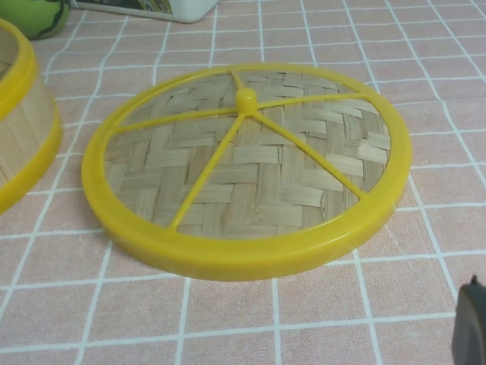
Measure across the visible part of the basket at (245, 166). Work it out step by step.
Actual size ≈ 20.9 cm
Opposite edges: (85, 192), (411, 151)
Size in the image = √((411 - 85)² + (192 - 151)²) = 329 px
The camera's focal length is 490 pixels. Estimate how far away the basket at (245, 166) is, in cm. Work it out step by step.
Distance = focal length · actual size / size in the image = 490 · 20.9 / 329 = 31.1 cm
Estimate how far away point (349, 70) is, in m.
0.442
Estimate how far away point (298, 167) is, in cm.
29.9
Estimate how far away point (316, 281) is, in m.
0.271
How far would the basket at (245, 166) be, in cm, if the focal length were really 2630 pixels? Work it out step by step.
Distance = focal length · actual size / size in the image = 2630 · 20.9 / 329 = 167.1 cm
